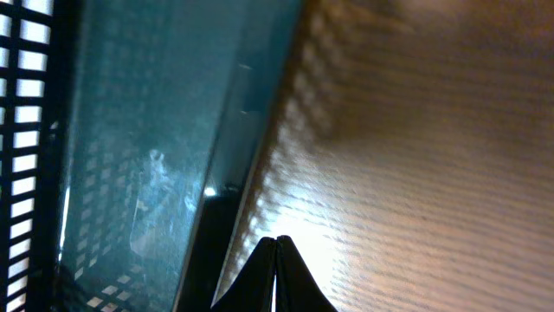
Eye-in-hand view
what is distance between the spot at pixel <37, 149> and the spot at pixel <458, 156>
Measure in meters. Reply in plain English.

Close to 0.208 metres.

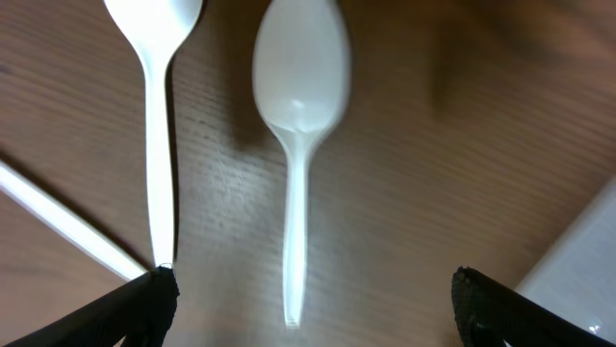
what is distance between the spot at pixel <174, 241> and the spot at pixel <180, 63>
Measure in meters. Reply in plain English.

Close to 0.088 metres.

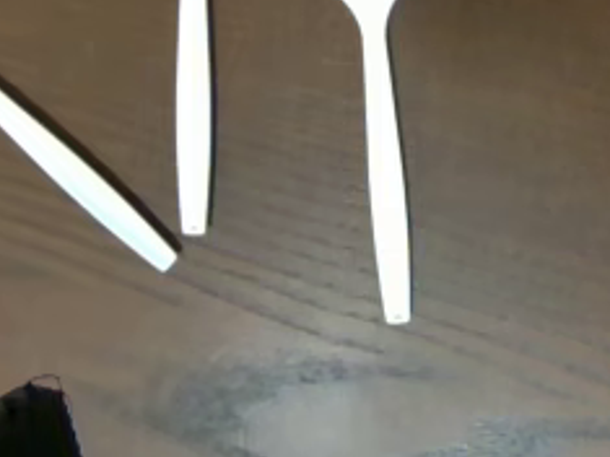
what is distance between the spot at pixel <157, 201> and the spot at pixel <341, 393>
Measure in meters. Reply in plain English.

Close to 0.092 metres.

